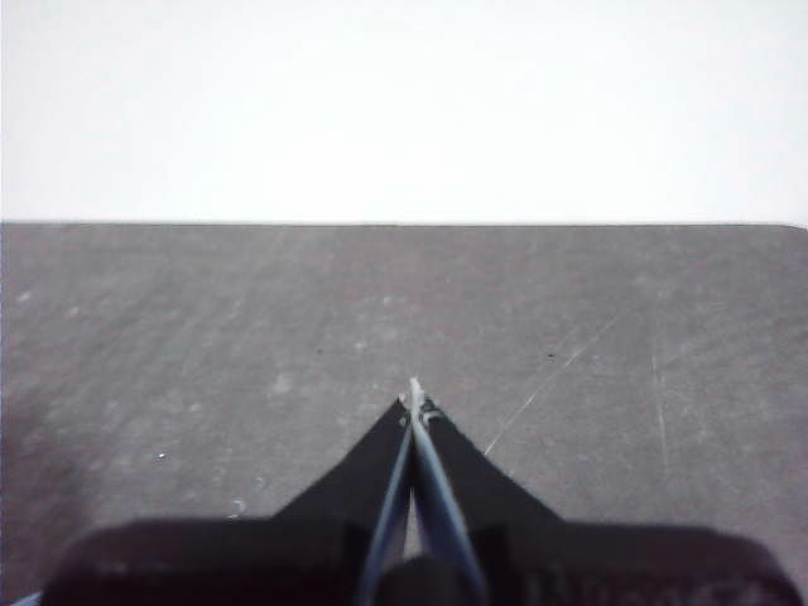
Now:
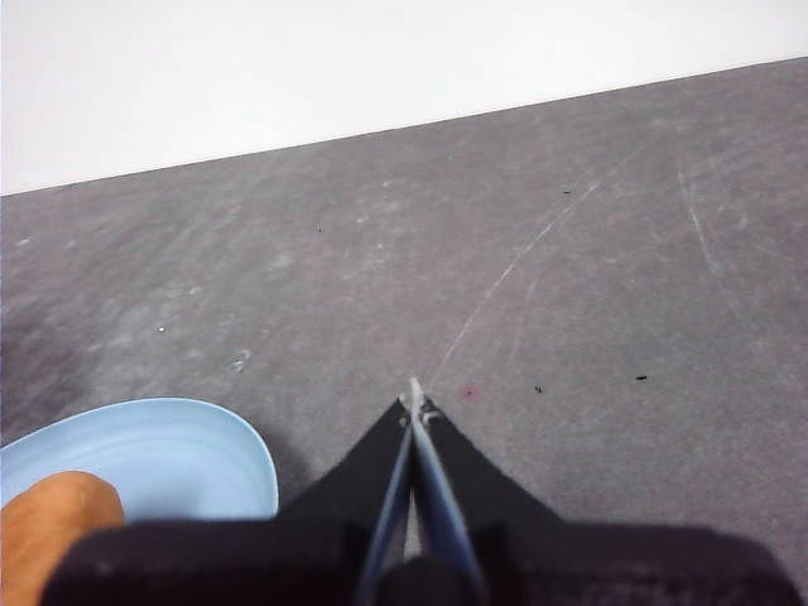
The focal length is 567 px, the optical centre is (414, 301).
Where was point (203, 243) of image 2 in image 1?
[206, 342]
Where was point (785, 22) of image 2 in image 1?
[773, 190]
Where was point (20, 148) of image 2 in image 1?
[28, 181]
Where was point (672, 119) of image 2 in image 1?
[655, 279]
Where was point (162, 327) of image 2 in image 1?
[162, 451]
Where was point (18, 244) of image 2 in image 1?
[19, 299]
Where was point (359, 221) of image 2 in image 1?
[357, 346]
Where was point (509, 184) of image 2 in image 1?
[500, 331]
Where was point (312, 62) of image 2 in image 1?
[330, 154]
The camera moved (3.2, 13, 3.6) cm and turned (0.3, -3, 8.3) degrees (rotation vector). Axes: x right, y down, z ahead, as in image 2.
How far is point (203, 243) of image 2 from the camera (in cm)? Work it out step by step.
In image 1: (206, 342)
Lens distortion: small
Without the rotation = (206, 342) rotated by (-0.3, 3, -8.3) degrees = (247, 371)
Shift in y = 371 − 243 = 128 px
Pixels from centre = 371 − 301 = 70 px
Depth = (focal length × move down − pixels from centre × move ahead) / shift = (567 × 13 − 70 × 3.6) / 128 = (7371 − 252) / 128 = 7119 / 128 = 55.6 cm
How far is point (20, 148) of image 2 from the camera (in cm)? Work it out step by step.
In image 1: (28, 181)
Lens distortion: small
Without the rotation = (28, 181) rotated by (-0.3, 3, -8.3) degrees = (58, 241)
Shift in y = 241 − 148 = 93 px
Pixels from centre = 241 − 301 = -60 px
Depth = (focal length × move down − pixels from centre × move ahead) / shift = (567 × 13 − (-60) × 3.6) / 93 = (7371 − (-216)) / 93 = 7587 / 93 = 81.6 cm
